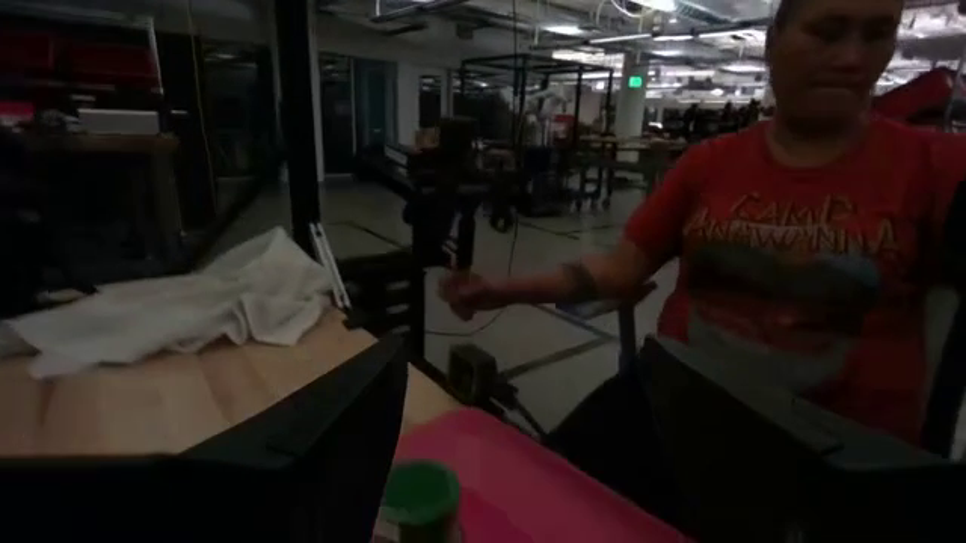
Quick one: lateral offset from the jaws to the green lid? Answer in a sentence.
The sideways correction needed to align the end effector with the green lid is 1.7 inches left.
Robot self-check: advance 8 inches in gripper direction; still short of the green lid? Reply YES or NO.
NO.
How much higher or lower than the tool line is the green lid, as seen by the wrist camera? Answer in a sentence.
According to the wrist camera, the green lid sits relative to the claw's center line at 5.1 inches down.
